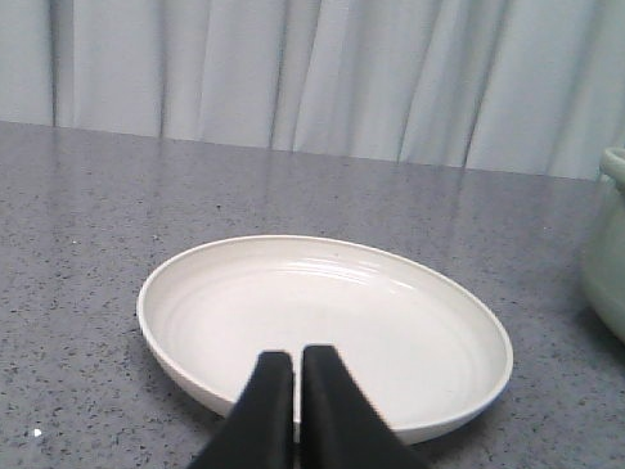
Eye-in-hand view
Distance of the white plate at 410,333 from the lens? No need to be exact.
The white plate at 410,333 sits about 0.38 metres away.
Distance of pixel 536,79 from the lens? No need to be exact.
Pixel 536,79 sits about 0.76 metres away.
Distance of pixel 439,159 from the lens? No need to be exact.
Pixel 439,159 sits about 0.80 metres away.
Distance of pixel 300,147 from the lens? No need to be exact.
Pixel 300,147 sits about 0.77 metres away.
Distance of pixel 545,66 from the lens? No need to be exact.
Pixel 545,66 sits about 0.76 metres away.
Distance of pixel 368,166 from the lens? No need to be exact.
Pixel 368,166 sits about 0.75 metres away.
